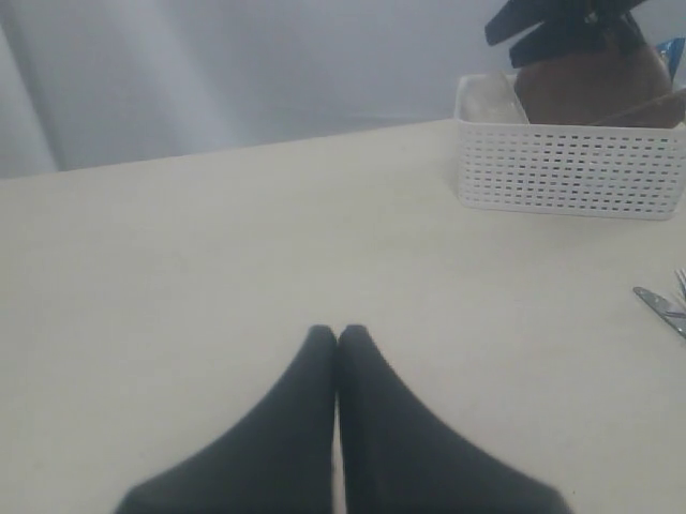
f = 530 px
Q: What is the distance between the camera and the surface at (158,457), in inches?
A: 12.4 inches.
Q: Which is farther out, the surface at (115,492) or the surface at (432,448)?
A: The surface at (115,492).
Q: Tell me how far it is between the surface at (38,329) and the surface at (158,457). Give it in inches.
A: 6.9 inches.
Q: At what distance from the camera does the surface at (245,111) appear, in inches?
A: 31.8 inches.
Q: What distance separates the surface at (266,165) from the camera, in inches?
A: 24.8 inches.
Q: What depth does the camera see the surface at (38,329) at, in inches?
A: 16.4 inches.
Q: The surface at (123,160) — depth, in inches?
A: 32.0 inches.
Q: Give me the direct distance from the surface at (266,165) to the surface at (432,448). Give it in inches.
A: 22.9 inches.
